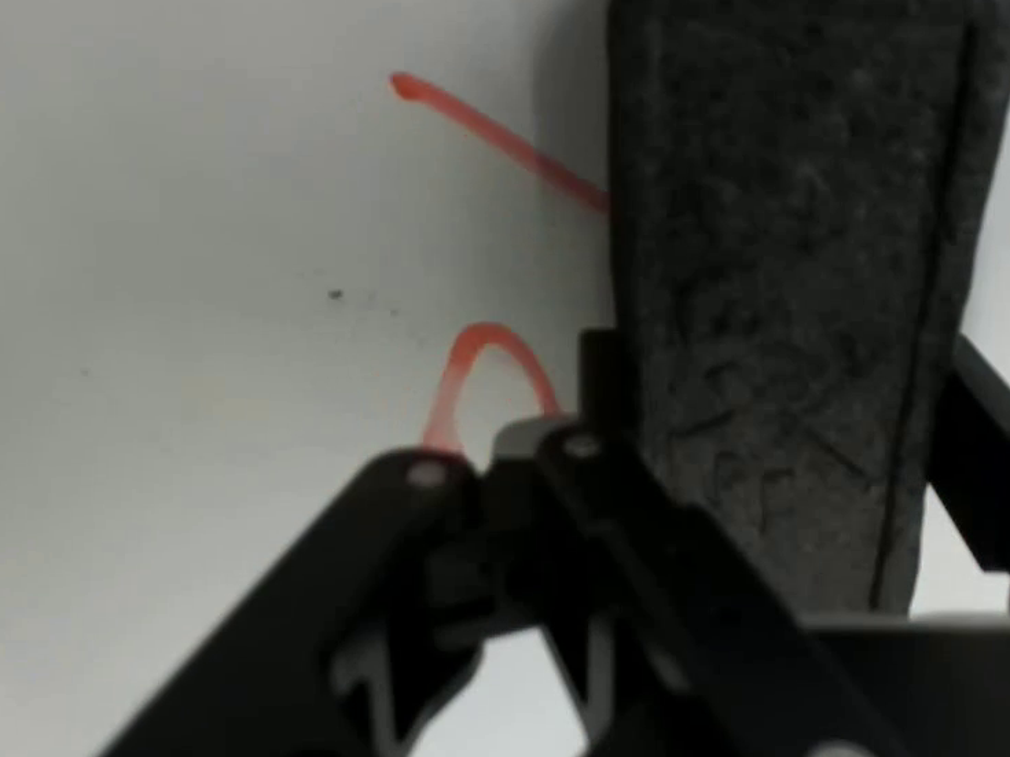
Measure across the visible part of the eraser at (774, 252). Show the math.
True size ≈ 4.9 cm
Endpoints: (610, 237), (972, 271)
Apparent size = √((972 - 610)² + (271 - 237)²) = 364 px
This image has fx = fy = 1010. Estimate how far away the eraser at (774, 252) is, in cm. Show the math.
Distance = focal length × true size / apparent size = 1010 × 4.9 / 364 = 13.6 cm
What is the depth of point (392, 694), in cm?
10.3
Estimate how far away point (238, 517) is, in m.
0.22
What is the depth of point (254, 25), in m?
0.16
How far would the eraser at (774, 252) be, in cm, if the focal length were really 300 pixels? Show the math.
Distance = focal length × true size / apparent size = 300 × 4.9 / 364 = 4.0 cm
